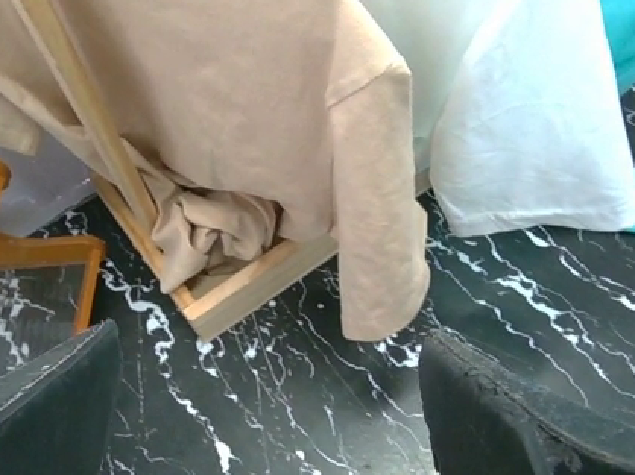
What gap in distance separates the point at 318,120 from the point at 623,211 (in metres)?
0.220

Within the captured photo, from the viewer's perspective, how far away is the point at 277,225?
0.566 m

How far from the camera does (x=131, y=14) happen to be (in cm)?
36.3

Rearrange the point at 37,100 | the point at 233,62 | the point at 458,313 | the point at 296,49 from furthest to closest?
the point at 458,313, the point at 37,100, the point at 233,62, the point at 296,49

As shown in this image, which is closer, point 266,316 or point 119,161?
point 119,161

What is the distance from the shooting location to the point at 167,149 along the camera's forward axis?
50.9 cm

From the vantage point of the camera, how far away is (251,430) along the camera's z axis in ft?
1.733

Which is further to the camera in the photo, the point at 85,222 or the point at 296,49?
the point at 85,222

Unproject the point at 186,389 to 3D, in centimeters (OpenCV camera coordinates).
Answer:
(-12.5, 14.5, 55.5)

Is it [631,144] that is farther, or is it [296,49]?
[631,144]

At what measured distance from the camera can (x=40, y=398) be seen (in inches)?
3.75

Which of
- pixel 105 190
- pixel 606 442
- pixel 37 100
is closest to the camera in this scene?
pixel 606 442

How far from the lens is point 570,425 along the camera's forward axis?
8.5 centimetres

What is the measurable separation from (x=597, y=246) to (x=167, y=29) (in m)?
0.459

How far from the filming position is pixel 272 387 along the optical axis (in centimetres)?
54.9

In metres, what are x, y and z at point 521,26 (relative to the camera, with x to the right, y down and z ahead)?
(0.111, -0.115, 0.337)

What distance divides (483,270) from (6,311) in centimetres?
50.3

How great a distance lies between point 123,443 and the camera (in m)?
0.530

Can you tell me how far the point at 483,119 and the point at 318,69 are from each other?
0.133 metres

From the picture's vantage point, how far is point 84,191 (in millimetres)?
695

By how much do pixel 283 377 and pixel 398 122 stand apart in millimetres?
312

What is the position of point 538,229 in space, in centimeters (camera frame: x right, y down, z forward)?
(22.2, -0.7, 62.0)

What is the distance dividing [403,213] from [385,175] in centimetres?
3.9
